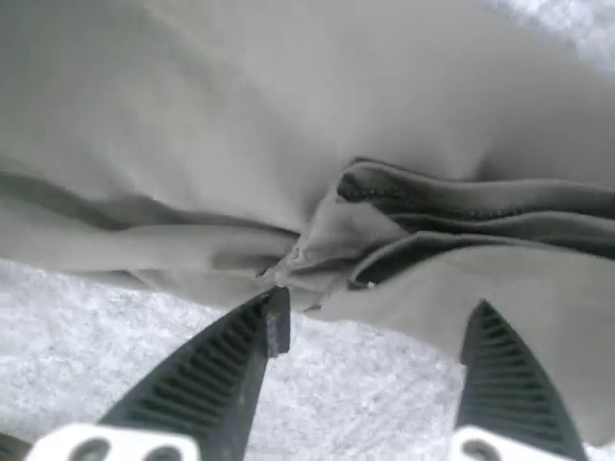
Between the spot at pixel 354,331 and the spot at pixel 233,157, the one more in the foreground is the spot at pixel 233,157.
Measured from the camera, the spot at pixel 505,54 is 5.1 in away.
The camera sees the spot at pixel 184,314 at a depth of 7.8 in.
The nearer to the camera, of the spot at pixel 193,31 and the spot at pixel 220,241, is the spot at pixel 193,31.
The photo places the spot at pixel 159,82 at a depth of 5.6 in.
